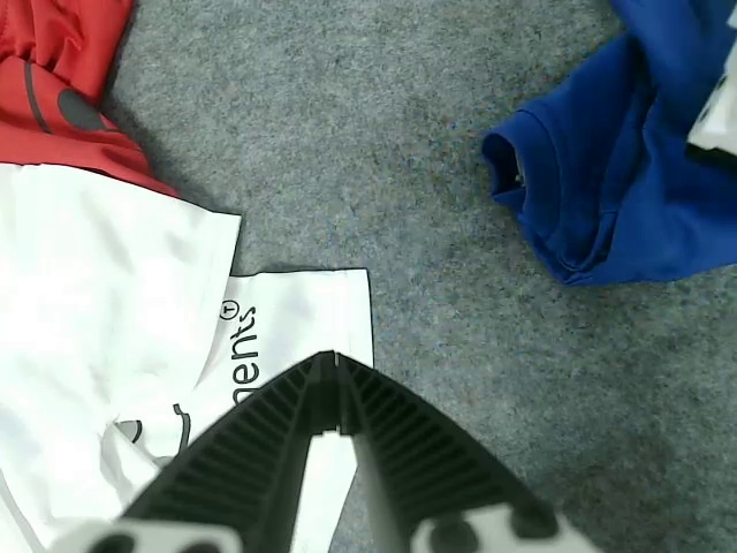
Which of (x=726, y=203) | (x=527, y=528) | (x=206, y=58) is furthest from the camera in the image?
(x=206, y=58)

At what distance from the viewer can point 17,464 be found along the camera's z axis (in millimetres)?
246

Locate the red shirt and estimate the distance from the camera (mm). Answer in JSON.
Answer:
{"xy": [58, 69], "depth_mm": 300}

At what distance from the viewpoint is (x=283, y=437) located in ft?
0.328

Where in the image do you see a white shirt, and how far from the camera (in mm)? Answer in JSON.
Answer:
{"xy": [105, 312], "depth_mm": 259}

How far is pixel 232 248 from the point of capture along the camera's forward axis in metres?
0.284

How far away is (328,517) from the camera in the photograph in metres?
0.273

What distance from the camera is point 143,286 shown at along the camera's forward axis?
266mm

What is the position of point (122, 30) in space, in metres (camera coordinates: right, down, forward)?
(-0.145, -0.147, 0.310)

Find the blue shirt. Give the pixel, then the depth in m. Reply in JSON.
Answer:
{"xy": [610, 196], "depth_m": 0.244}

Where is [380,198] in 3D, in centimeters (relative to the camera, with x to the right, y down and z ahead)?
(0.7, -4.2, 27.9)

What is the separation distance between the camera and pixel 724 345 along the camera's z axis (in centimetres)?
24.4

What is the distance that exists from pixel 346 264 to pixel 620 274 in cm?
13.5

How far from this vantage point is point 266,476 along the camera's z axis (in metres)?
0.089

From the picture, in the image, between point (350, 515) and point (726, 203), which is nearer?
point (726, 203)

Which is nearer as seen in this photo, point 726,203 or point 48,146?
point 726,203

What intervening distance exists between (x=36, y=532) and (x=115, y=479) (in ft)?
0.149

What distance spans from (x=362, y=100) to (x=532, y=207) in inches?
4.37

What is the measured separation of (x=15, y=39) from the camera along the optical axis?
30.3 centimetres

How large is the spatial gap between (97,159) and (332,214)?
122 mm
